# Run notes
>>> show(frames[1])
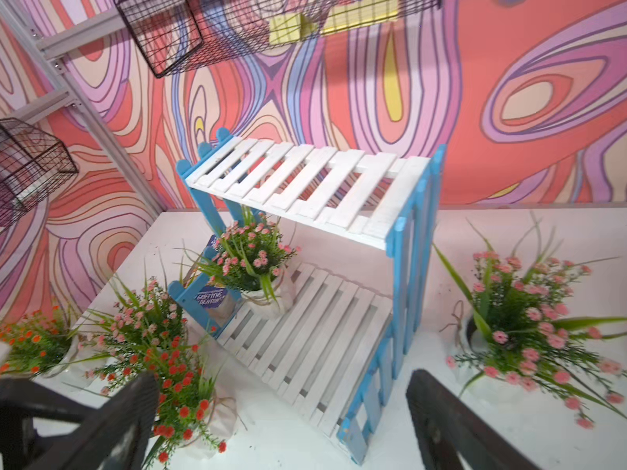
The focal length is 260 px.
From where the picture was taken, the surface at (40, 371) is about 41.3 cm away.
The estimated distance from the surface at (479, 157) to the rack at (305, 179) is 42.3 cm.
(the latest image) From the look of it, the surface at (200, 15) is 46.5 cm from the camera.
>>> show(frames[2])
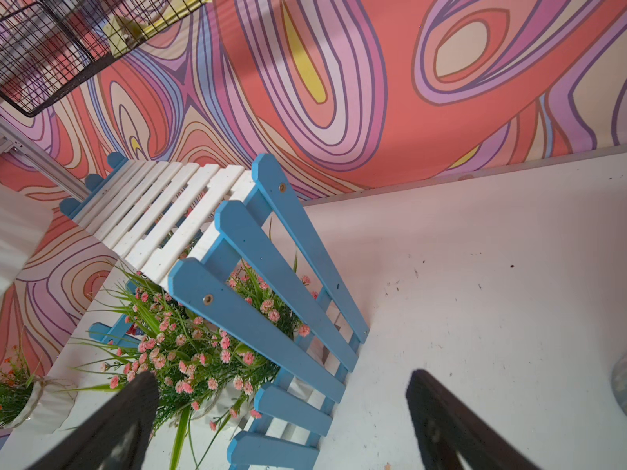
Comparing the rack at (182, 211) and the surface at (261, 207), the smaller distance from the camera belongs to the surface at (261, 207).
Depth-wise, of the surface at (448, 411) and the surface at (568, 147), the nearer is the surface at (448, 411).
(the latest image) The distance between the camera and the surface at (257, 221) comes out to 17.7 cm.
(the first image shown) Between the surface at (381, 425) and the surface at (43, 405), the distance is 36.3 cm.
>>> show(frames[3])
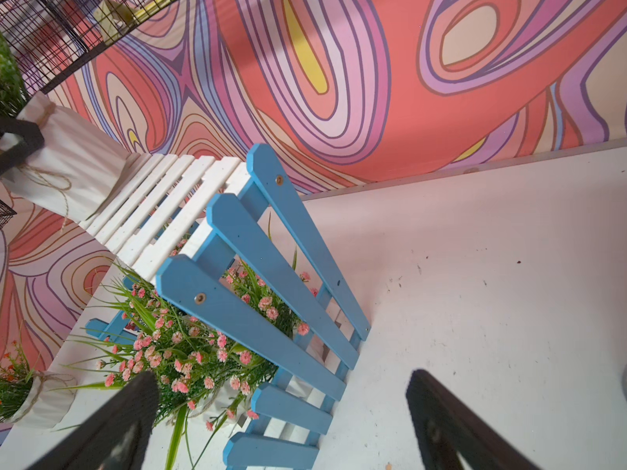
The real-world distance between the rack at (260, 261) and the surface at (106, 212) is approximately 19.1 cm.
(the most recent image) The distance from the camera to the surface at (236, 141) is 53.5 cm.
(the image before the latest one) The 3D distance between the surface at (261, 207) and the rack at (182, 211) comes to 7.8 cm.
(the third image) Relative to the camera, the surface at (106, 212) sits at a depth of 24.2 cm.
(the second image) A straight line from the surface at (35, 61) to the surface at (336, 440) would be 76.1 cm long.
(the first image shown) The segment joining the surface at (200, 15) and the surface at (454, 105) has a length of 48.3 cm.
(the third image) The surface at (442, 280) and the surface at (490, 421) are 14.7 cm apart.
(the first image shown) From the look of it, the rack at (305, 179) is 28.2 cm from the camera.
